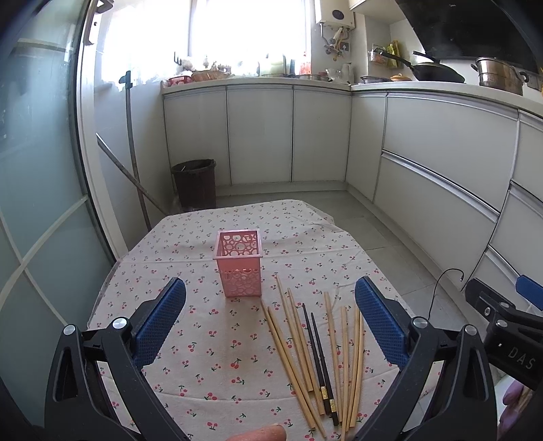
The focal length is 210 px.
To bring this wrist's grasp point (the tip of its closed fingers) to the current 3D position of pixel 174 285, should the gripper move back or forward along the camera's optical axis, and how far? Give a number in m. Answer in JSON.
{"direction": "back", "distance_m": 0.033}

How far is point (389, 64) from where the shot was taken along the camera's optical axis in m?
1.118

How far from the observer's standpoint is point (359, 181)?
124.1 cm

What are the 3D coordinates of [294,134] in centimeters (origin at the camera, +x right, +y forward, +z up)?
(14.3, 123.8, 55.0)

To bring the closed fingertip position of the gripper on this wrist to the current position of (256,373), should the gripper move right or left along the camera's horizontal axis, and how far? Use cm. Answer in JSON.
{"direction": "left", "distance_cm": 2.1}

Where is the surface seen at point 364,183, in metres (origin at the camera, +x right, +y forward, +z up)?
(0.574, 1.182, 0.238)

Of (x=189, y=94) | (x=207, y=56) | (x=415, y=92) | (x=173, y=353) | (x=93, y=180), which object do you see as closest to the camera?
(x=173, y=353)

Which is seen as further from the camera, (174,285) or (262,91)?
(262,91)

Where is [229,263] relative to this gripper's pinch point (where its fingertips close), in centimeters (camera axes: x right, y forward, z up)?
(-6.5, 19.0, -3.1)

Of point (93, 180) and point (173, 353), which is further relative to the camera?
point (93, 180)

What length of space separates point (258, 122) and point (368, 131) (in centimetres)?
65.9

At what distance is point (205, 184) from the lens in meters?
1.061

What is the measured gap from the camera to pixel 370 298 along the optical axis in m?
0.093

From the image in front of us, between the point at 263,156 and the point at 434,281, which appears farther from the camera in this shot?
the point at 263,156

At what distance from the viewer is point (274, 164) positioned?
1.324 metres

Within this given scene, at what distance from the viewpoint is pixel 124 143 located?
2.142 ft

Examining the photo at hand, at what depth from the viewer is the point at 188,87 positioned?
3.226 ft

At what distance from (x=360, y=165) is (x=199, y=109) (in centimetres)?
105.0

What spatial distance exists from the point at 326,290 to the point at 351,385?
194 millimetres

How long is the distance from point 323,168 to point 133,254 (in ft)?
4.121

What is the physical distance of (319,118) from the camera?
3.930 ft

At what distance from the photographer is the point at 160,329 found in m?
0.076

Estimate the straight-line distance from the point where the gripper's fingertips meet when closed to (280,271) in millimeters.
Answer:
301

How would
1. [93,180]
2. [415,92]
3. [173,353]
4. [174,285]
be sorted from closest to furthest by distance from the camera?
1. [174,285]
2. [173,353]
3. [93,180]
4. [415,92]

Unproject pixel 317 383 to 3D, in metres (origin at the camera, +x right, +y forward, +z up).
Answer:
(0.063, 0.218, -0.220)

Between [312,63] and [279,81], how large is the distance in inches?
28.68

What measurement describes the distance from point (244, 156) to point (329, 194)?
646 mm
